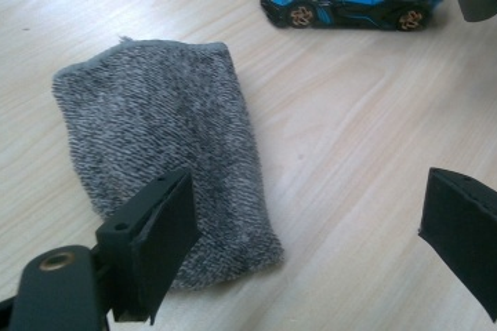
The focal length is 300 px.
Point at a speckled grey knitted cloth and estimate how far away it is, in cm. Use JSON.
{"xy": [149, 99], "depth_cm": 14.8}
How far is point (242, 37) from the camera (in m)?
0.24
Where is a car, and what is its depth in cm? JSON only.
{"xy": [403, 15], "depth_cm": 23.7}
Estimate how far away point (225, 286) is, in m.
0.15
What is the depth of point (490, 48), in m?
0.24
